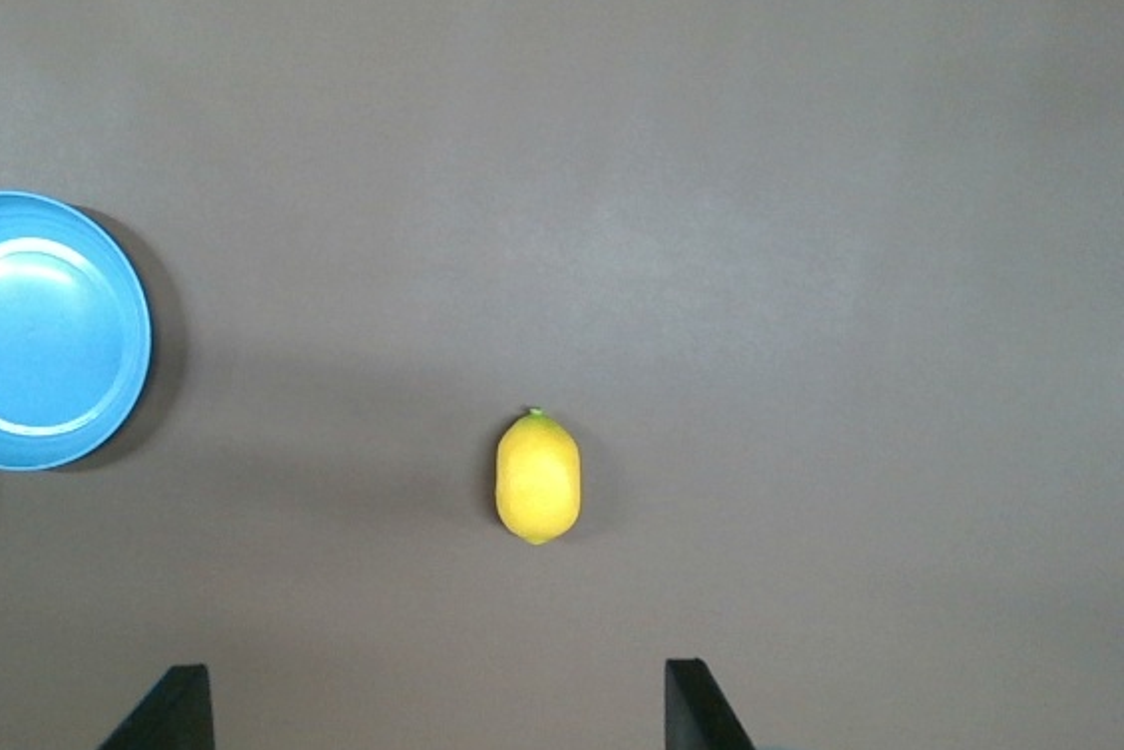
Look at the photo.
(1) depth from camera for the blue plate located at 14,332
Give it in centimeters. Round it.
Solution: around 55 cm
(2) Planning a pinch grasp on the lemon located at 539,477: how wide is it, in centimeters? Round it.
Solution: around 6 cm
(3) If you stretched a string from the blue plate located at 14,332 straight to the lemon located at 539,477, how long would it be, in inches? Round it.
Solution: around 15 in
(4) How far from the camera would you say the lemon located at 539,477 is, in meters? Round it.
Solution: around 0.51 m
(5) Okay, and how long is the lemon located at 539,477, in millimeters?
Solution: around 93 mm
